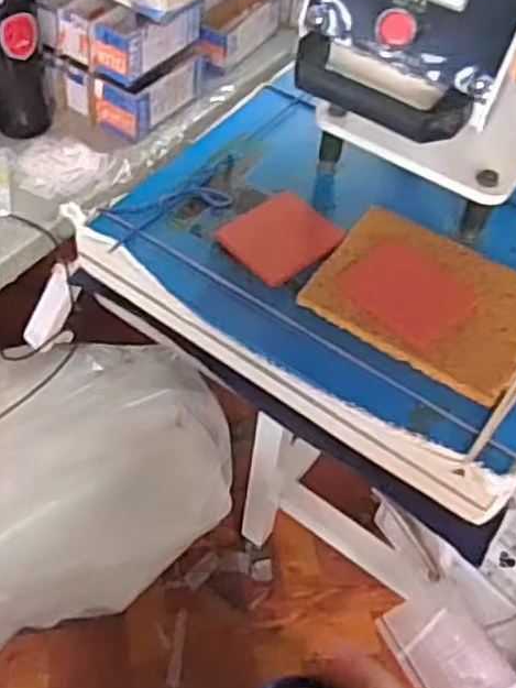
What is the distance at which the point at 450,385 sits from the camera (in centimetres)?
62.1

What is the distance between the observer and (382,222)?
2.376 ft

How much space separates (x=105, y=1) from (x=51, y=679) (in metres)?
1.147

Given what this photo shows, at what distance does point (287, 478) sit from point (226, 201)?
2.561 ft

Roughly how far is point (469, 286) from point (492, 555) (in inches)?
27.79

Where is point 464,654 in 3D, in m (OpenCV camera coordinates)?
(0.289, 0.434, 1.169)

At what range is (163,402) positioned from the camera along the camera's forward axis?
4.456 ft

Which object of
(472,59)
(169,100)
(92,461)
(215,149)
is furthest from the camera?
(92,461)

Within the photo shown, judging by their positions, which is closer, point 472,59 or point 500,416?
point 472,59

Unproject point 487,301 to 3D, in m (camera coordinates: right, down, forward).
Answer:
(0.194, -0.038, 0.672)

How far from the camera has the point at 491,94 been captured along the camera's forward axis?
52.7 centimetres

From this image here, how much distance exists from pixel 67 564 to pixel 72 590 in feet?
0.126

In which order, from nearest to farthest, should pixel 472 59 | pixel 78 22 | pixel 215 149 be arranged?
pixel 472 59, pixel 215 149, pixel 78 22

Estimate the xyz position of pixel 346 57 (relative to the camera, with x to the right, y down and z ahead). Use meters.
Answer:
(0.067, -0.218, 0.575)

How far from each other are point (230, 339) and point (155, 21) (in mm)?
541

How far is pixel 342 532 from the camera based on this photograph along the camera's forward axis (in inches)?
55.06

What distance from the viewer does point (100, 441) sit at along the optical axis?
132.9cm

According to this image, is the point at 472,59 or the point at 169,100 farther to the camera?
the point at 169,100

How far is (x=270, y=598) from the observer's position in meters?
1.516

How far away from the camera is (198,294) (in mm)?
672

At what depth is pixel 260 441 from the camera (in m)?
1.204

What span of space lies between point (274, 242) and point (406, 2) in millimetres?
244

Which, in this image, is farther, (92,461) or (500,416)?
(92,461)
